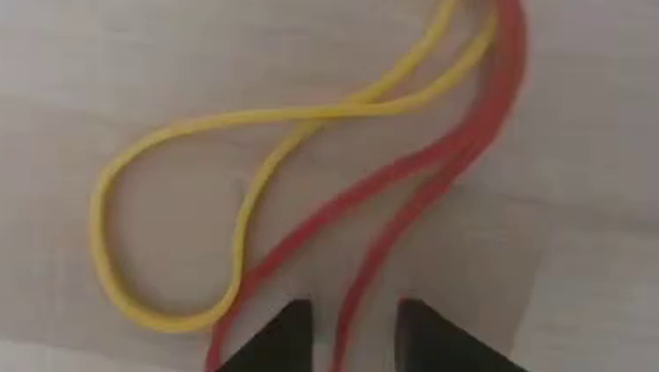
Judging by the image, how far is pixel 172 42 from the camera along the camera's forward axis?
0.278ft

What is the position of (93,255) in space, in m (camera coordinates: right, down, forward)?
(-0.040, 0.012, 0.093)

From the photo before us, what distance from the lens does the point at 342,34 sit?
0.278ft

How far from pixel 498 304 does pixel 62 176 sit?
7.5cm

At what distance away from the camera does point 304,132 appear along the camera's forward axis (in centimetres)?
8.8

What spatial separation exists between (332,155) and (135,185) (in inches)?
1.25

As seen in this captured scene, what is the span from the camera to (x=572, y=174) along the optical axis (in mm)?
91

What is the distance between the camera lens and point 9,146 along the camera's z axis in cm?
8.8

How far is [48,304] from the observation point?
96mm

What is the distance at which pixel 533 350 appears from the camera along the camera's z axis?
9.9cm

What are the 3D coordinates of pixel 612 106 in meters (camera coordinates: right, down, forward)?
(0.043, -0.012, 0.088)

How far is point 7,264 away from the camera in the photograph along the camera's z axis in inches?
3.68

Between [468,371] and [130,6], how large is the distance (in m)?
0.070

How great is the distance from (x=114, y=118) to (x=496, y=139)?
5.9 centimetres

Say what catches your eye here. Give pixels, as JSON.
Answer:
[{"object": "red rubber band", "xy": [402, 202]}, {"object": "yellow band", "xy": [232, 176]}]
